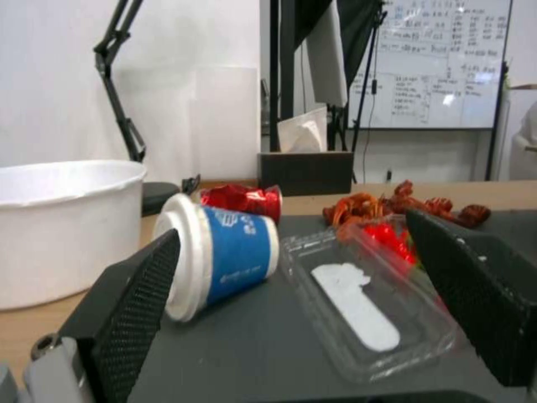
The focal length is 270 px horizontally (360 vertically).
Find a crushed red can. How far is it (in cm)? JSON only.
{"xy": [238, 197], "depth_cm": 43.9}
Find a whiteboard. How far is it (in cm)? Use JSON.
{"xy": [441, 46], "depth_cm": 238.4}
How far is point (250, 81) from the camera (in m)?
0.66
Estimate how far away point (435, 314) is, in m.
0.24
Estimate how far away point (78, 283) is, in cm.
30.5
